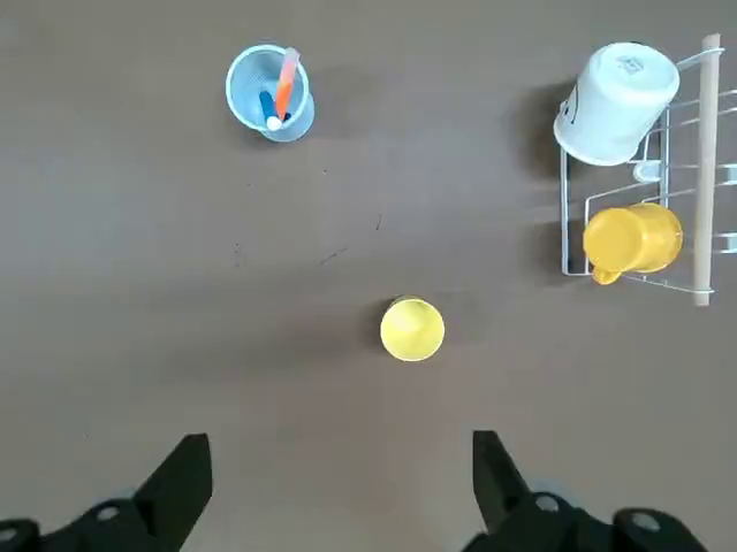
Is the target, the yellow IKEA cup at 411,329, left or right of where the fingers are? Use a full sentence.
Relative to my fingers, the yellow IKEA cup at 411,329 is on my right.

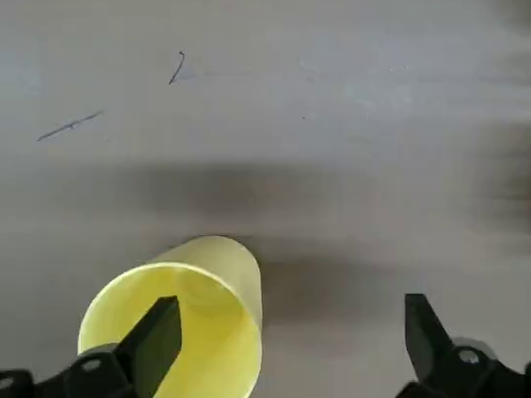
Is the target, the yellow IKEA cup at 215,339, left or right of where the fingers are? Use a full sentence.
Relative to my fingers, the yellow IKEA cup at 215,339 is on my left.

